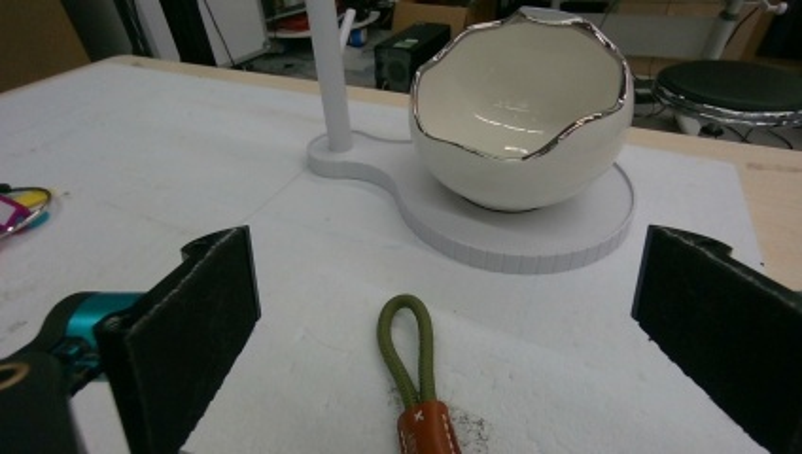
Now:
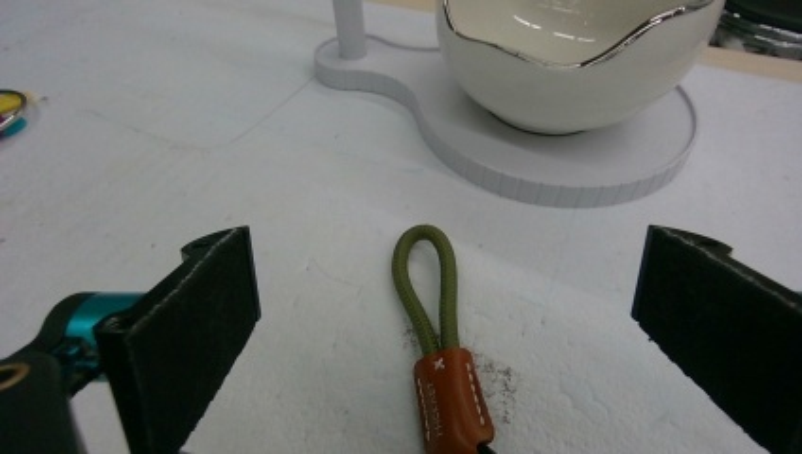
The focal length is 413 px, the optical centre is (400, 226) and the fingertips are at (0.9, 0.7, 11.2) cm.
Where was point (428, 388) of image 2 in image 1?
[410, 438]
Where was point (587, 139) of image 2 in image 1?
[542, 214]
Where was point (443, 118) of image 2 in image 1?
[419, 200]
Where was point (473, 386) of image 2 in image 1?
[449, 435]
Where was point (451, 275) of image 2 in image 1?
[428, 337]
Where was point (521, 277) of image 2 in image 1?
[490, 337]
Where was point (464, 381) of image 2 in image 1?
[440, 430]
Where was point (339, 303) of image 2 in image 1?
[330, 367]
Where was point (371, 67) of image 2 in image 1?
[357, 158]
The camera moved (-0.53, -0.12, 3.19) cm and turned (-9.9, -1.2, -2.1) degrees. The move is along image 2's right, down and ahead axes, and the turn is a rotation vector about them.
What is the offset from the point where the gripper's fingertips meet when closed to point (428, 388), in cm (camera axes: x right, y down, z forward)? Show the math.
Match in image 1: (410, 438)
Lens distortion: small
With the camera's turn undone = (410, 438) rotated by (9.9, 1.2, 2.1) degrees = (412, 355)
Disparity in y = 355 - 388 = -33 px
Pixels from centre = 355 - 226 = 129 px
Depth = (focal length * move down - pixels from centre * move ahead) / disparity = (413 * (-0.12) - 129 * 3.19) / (-33) = (-49.56 - 411.51) / (-33) = -461.07 / (-33) = 14.0 cm
Right of the camera = (x - centre x) * depth / focal length = (428 - 400) * 14.0 / 413 = 0.9 cm
Down from the camera = (y - centre y) * depth / focal length = (388 - 226) * 14.0 / 413 = 5.5 cm
Offset = (right, down, depth) - fingertips = (0.9, 5.5, 14.0) - (0.9, 0.7, 11.2) = (0.0, 4.8, 2.8) cm
Is that point where the fingertips would close? no
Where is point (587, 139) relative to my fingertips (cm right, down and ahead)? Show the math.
Match in image 1: (542, 214)
Lens distortion: small
With the camera's turn undone = (542, 214) rotated by (9.9, 1.2, 2.1) degrees = (556, 147)
Disparity in x = 556 - 587 = -31 px
Pixels from centre = 556 - 400 = 156 px
Depth = (focal length * move right - pixels from centre * move ahead) / disparity = (413 * (-0.53) - 156 * 3.19) / (-31) = (-218.89 - 497.64) / (-31) = -716.53 / (-31) = 23.1 cm
Right of the camera = (x - centre x) * depth / focal length = (587 - 400) * 23.1 / 413 = 10.5 cm
Down from the camera = (y - centre y) * depth / focal length = (139 - 226) * 23.1 / 413 = -4.9 cm
Offset = (right, down, depth) - fingertips = (10.5, -4.9, 23.1) - (0.9, 0.7, 11.2) = (9.6, -5.6, 11.9) cm
Is that point where the fingertips would close? no
